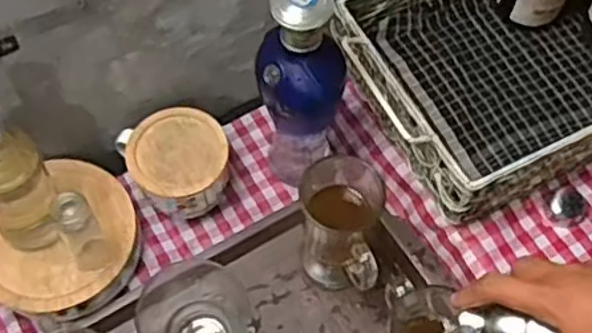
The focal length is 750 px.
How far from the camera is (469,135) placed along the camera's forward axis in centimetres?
77.9

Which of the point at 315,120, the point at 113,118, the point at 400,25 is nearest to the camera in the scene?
the point at 315,120

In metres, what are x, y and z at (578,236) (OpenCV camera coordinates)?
(0.270, 0.067, 0.719)

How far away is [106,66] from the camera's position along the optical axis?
0.697 meters

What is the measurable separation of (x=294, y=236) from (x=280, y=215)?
37mm

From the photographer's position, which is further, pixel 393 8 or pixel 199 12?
pixel 393 8

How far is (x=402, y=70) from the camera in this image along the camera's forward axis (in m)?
0.807

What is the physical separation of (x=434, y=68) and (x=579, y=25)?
6.74 inches

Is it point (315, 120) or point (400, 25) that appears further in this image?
point (400, 25)

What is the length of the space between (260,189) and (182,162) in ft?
0.336

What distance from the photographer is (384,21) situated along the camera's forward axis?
829 millimetres

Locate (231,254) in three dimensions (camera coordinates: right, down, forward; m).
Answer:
(-0.066, 0.089, 0.773)

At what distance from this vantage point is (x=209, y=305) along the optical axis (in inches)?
27.94

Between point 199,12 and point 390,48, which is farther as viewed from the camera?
point 390,48

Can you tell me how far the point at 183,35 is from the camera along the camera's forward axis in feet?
2.346

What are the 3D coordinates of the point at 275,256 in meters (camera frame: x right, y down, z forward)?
(-0.021, 0.091, 0.762)

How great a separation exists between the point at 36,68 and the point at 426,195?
1.260 ft

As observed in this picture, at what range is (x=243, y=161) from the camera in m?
0.815

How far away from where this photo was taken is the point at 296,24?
1.950 ft

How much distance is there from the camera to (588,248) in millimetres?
715

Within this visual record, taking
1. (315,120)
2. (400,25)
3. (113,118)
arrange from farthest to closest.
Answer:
(400,25) > (113,118) > (315,120)

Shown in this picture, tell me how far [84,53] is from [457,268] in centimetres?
40.4

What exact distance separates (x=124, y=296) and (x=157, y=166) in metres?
0.131
